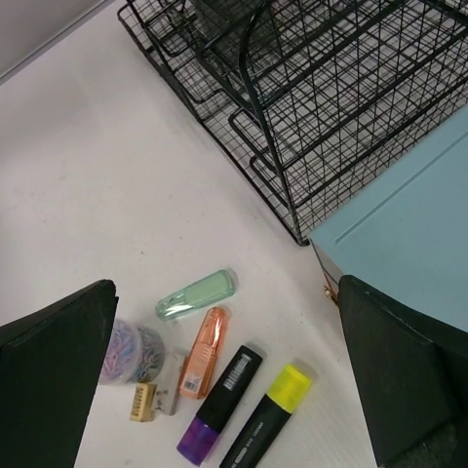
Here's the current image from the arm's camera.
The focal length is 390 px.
Input: from the fingertips, is the purple highlighter under 20 inches away
Answer yes or no.
Output: Yes.
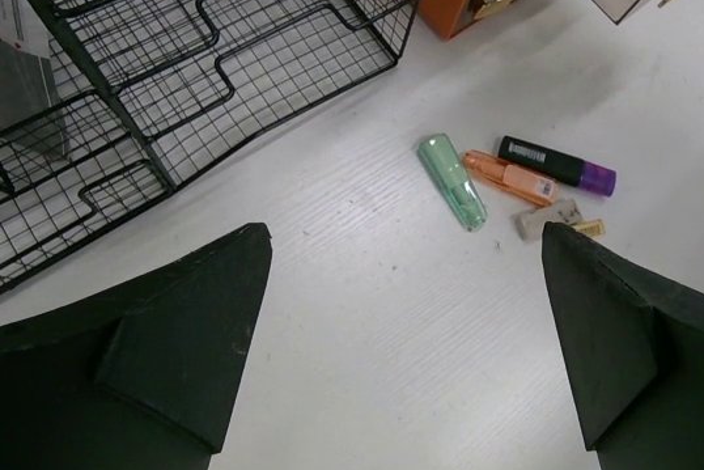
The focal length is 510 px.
Input: from the fingertips, is the green highlighter located at (437, 153) under 26 inches away
Answer yes or no.
Output: Yes.
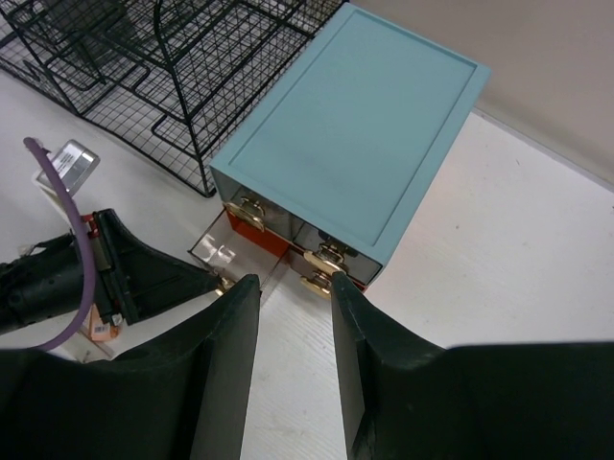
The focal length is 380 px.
Input: from the fingertips, is the small teal drawer box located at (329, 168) under 3 inches away
Answer yes or no.
Output: No.
